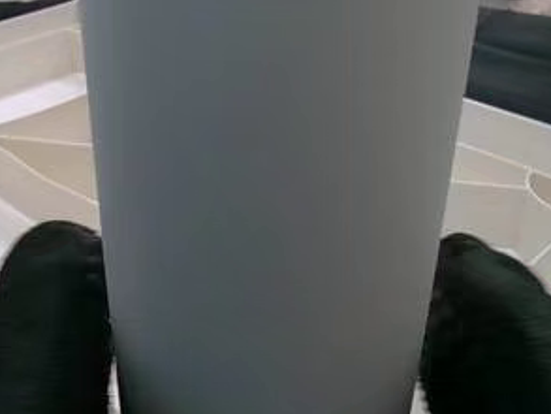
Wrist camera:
Would you say point (519, 123) is behind point (301, 260), depth-wise, from the camera's view? True or false? True
what is distance of point (78, 239) to the camera
A rough figure will do. 9 centimetres
From the camera, how far is point (456, 106)? A rough figure will do. 7 centimetres
In three-dimensional space, how far apart are point (205, 51) and point (78, 239)? A rough figure will do. 4 centimetres
